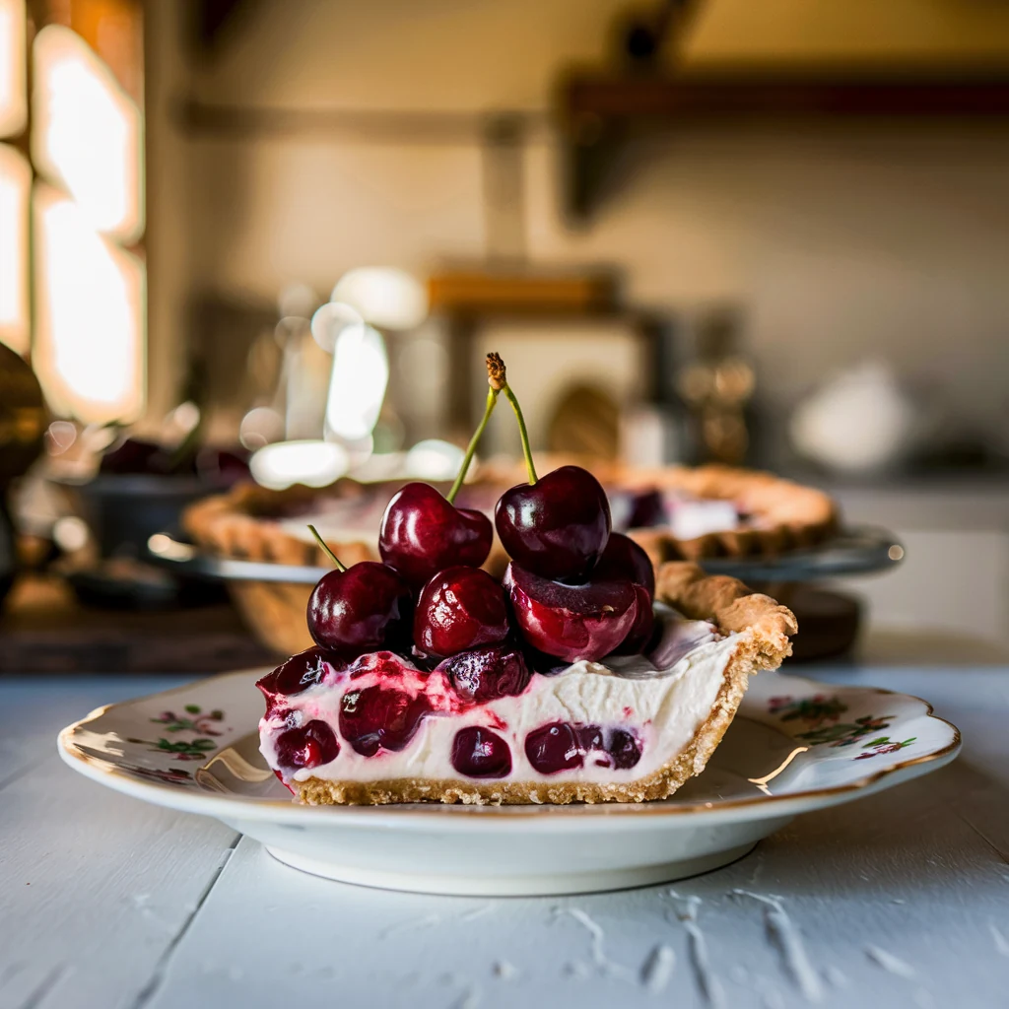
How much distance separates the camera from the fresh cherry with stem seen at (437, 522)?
Approx. 42.1 centimeters.
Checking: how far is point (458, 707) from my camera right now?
Approx. 40.7 centimeters.
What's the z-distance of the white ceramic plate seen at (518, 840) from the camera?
Approx. 36.0 centimeters.
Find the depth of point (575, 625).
Approx. 40.0 centimeters.
